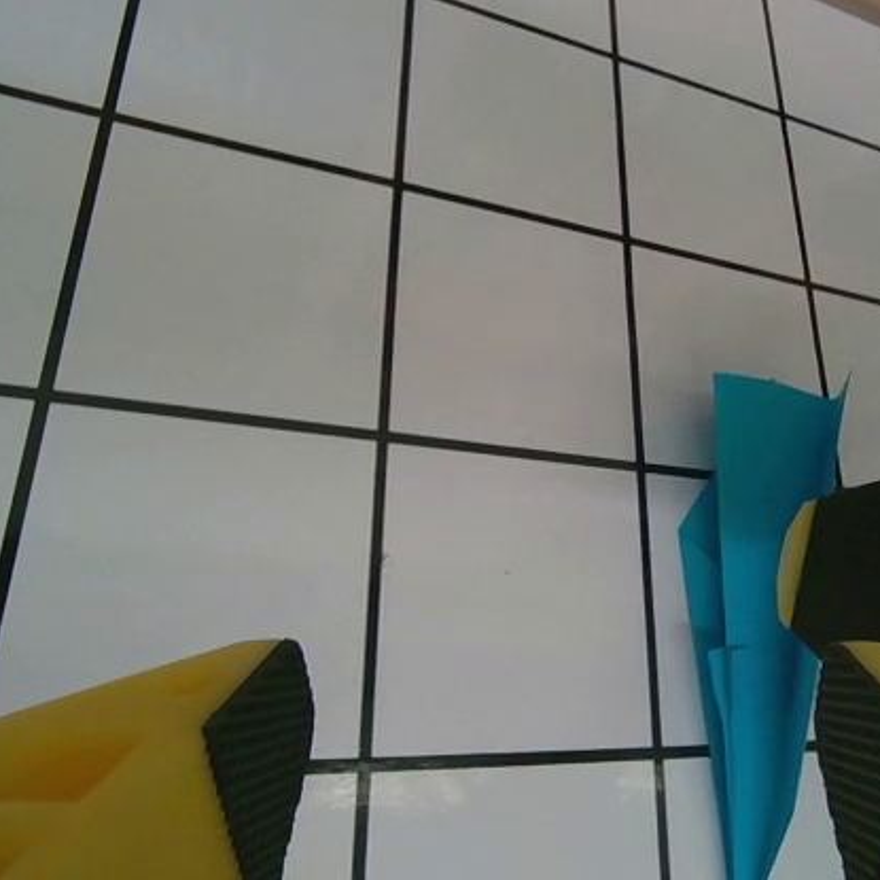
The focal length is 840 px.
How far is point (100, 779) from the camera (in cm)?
6.6
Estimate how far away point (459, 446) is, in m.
0.291
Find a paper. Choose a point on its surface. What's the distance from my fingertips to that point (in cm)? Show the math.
Where the fingertips would meet: pixel (564, 681), depth ~ 9.4 cm
Paper: pixel (760, 603), depth ~ 30.5 cm
Ahead = object depth - fingertip depth = 30.5 - 9.4 = 21.1 cm
Right of the fingertips ~ 7.5 cm
Down from the fingertips ~ 4.9 cm
Total distance = sqrt(ahead**2 + right**2 + down**2) = sqrt(21.1**2 + 7.5**2 + 4.9**2) = 22.9 cm
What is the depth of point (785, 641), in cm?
30.3
